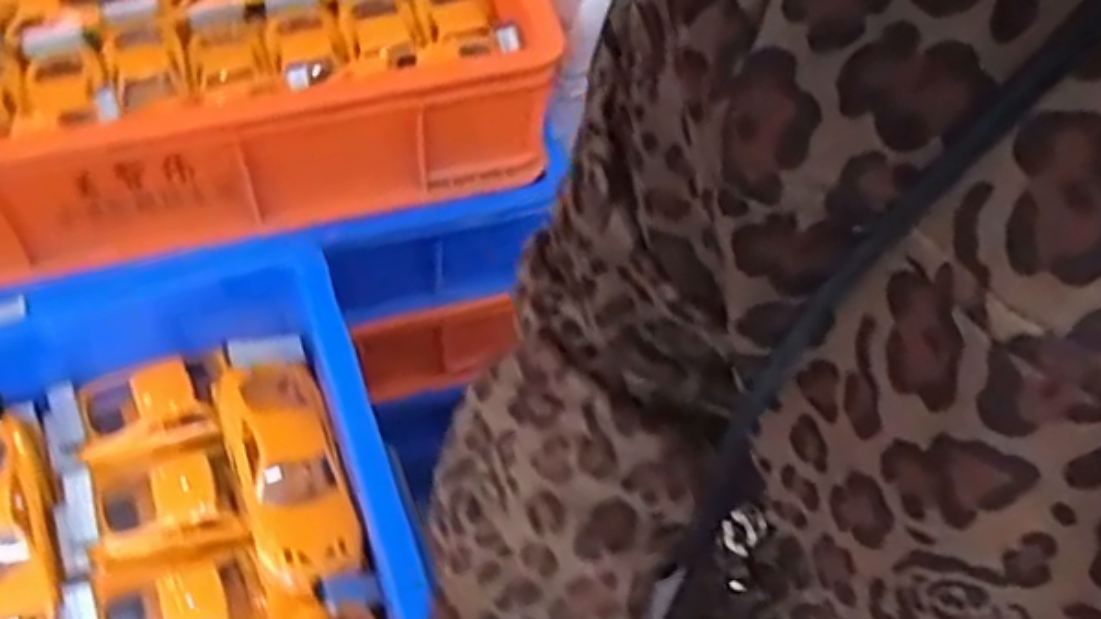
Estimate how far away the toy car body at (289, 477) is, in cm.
54.3
